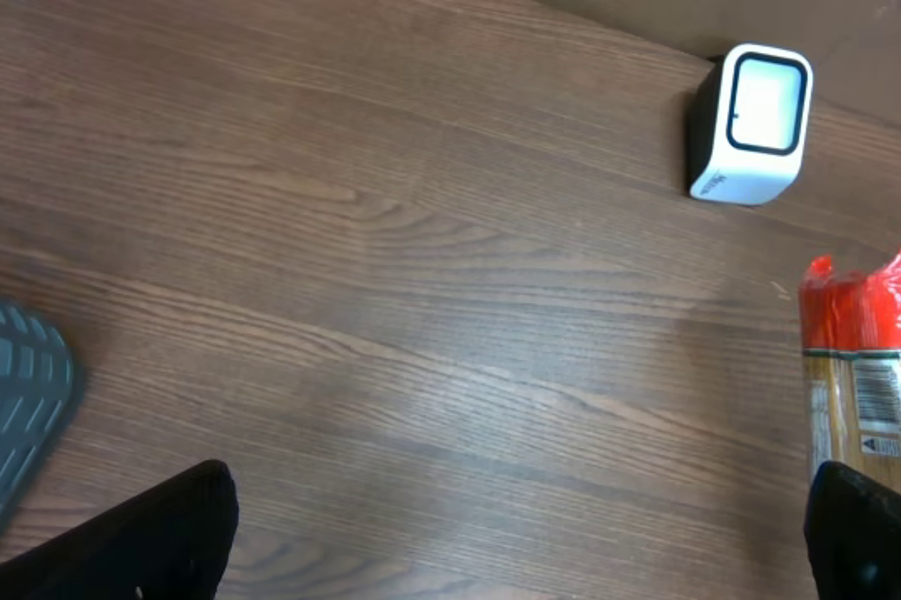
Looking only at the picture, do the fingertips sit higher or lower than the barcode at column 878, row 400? lower
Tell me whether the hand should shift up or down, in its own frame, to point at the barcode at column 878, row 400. down
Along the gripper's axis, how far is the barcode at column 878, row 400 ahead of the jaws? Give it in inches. 7.4 inches
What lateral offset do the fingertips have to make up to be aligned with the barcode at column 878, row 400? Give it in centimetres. 21.5 centimetres right
